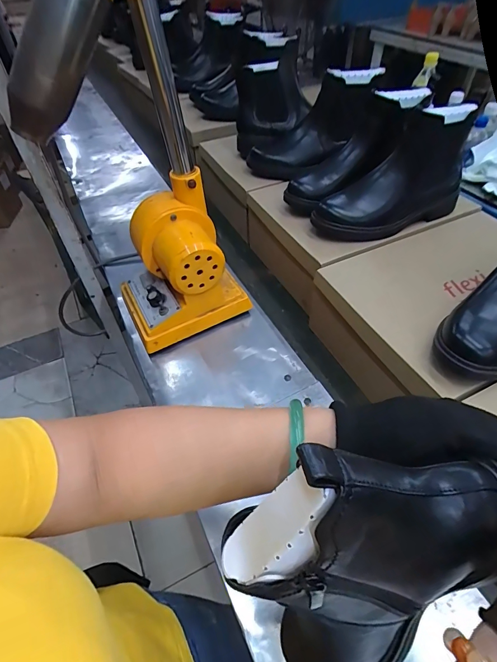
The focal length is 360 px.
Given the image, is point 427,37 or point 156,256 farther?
point 427,37

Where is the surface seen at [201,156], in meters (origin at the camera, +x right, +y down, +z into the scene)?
(-0.114, -0.420, 0.869)

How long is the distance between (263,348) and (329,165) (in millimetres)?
337

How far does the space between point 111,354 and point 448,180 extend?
56.06 inches

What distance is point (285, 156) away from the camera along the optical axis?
2.384ft

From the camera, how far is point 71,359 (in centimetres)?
160.3

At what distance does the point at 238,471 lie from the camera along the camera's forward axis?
0.258 m

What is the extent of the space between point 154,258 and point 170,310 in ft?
0.282

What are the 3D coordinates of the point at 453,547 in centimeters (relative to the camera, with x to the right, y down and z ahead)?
(11.4, 12.1, 20.2)

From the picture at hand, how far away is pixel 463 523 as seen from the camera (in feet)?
0.652

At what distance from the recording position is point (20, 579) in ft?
0.616

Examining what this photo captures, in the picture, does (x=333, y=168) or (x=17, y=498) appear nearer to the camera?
(x=17, y=498)

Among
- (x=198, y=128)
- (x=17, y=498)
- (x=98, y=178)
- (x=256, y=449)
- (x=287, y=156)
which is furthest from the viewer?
(x=98, y=178)

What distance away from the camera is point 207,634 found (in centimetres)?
44.0

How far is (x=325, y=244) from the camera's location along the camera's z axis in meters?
0.582

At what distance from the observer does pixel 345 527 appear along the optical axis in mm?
180

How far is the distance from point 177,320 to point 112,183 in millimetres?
692

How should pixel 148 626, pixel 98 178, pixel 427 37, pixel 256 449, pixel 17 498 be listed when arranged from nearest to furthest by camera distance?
pixel 17 498 → pixel 256 449 → pixel 148 626 → pixel 98 178 → pixel 427 37

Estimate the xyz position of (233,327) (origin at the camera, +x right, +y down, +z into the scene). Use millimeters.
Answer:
(-26, -6, 628)

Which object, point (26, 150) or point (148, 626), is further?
point (26, 150)

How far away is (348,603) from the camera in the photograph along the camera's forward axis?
21.1 centimetres

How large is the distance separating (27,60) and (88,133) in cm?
75.9

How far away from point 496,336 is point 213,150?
0.720 m
